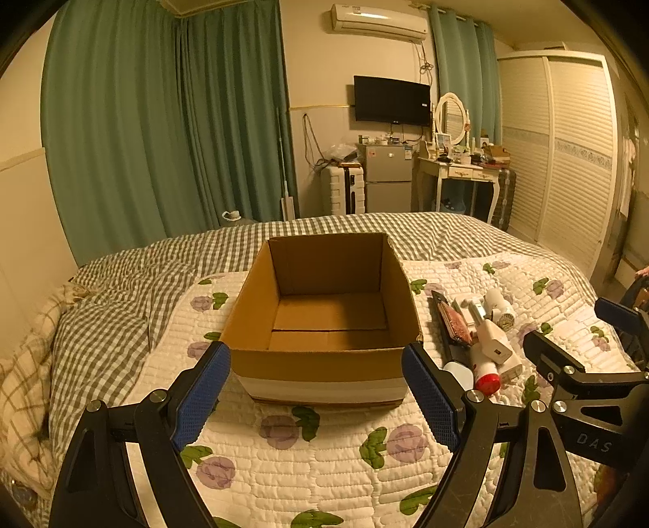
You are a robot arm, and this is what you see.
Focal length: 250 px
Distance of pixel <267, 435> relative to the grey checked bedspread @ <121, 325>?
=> About 34.0 cm.
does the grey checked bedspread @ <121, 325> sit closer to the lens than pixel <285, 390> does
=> No.
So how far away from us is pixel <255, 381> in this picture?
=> About 23.3 cm.
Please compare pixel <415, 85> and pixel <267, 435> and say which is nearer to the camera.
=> Pixel <267, 435>.
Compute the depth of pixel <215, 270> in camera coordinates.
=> About 52.7 cm.
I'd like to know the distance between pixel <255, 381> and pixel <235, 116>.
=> About 231.6 cm.
